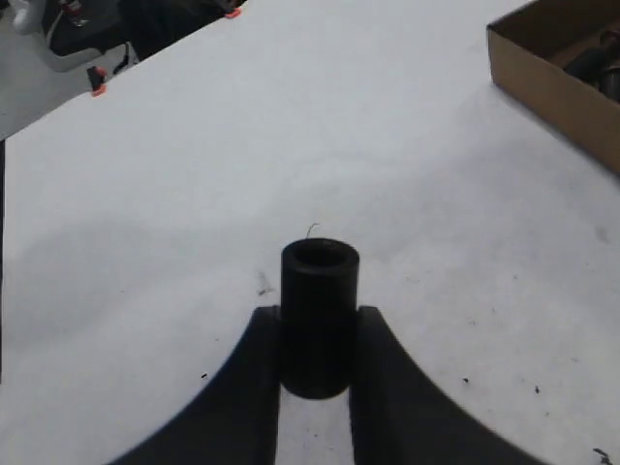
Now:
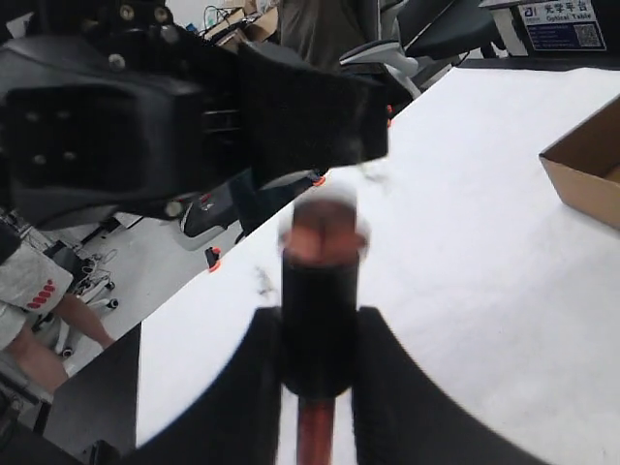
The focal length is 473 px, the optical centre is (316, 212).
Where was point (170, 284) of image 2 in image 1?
[31, 107]
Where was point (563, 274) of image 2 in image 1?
[479, 153]
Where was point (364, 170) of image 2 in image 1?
[287, 9]
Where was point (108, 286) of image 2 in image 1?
out of view
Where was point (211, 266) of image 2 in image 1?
[95, 89]
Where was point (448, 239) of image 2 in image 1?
[371, 102]
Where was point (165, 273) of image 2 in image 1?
[25, 94]
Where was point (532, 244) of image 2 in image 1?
[455, 120]
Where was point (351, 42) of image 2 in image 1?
out of view
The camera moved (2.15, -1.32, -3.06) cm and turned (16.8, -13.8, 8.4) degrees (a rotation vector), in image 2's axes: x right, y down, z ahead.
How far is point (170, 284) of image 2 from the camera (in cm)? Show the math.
Match in image 1: (31, 107)
Lens distortion: small
Corrected for the turn = (31, 107) rotated by (-16.8, 13.8, -8.4) degrees = (170, 281)
Disparity in y = 281 - 284 = -3 px, too small to triangulate
Depth by eye ≈ 263.6 cm
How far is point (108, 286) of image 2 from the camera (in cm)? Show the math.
Match in image 1: out of view, so can't triangulate
Depth by eye ≈ 328.4 cm
